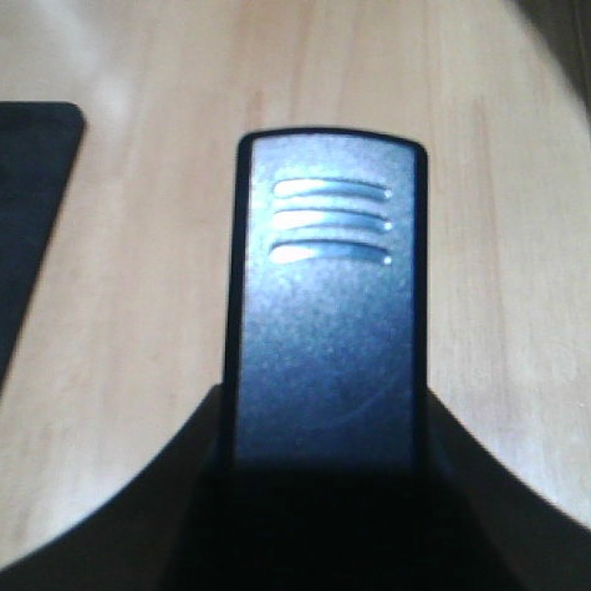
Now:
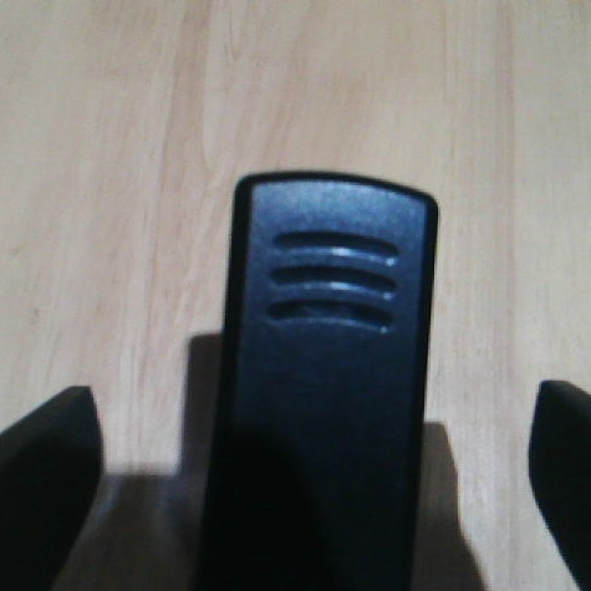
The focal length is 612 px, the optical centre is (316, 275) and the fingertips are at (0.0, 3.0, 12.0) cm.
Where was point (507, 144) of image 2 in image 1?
[489, 216]
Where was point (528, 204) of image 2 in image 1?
[510, 260]
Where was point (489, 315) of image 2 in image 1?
[487, 352]
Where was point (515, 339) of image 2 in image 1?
[508, 366]
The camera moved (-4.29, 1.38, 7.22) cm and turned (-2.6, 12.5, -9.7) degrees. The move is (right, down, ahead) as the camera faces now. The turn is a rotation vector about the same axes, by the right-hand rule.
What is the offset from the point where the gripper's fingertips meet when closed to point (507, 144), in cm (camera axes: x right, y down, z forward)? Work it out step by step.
Match in image 1: (489, 216)
Lens distortion: small
Without the rotation = (489, 216) rotated by (2.6, -12.5, 9.7) degrees = (362, 209)
Shift in x = 362 - 507 = -145 px
Pixels from centre = 362 - 316 = 46 px
Depth = (focal length * move right - pixels from centre * move ahead) / shift = (612 * (-4.29) - 46 * 7.22) / (-145) = (-2625.48 - 332.12) / (-145) = -2957.6 / (-145) = 20.4 cm
Right of the camera = (x - centre x) * depth / focal length = (507 - 316) * 20.4 / 612 = 6.4 cm
Down from the camera = (y - centre y) * depth / focal length = (144 - 275) * 20.4 / 612 = -4.4 cm
Offset = (right, down, depth) - fingertips = (6.4, -4.4, 20.4) - (0.0, 3.0, 12.0) = (6.4, -7.4, 8.4) cm
Between the fingers? no
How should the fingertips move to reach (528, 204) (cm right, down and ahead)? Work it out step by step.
Match in image 1: (510, 260)
Lens distortion: small
Without the rotation = (510, 260) rotated by (2.6, -12.5, 9.7) degrees = (373, 254)
Shift in x = 373 - 528 = -155 px
Pixels from centre = 373 - 316 = 57 px
Depth = (focal length * move right - pixels from centre * move ahead) / shift = (612 * (-4.29) - 57 * 7.22) / (-155) = (-2625.48 - 411.54) / (-155) = -3037.02 / (-155) = 19.6 cm
Right of the camera = (x - centre x) * depth / focal length = (528 - 316) * 19.6 / 612 = 6.8 cm
Down from the camera = (y - centre y) * depth / focal length = (204 - 275) * 19.6 / 612 = -2.3 cm
Offset = (right, down, depth) - fingertips = (6.8, -2.3, 19.6) - (0.0, 3.0, 12.0) = (6.8, -5.3, 7.6) cm
Between the fingers? no
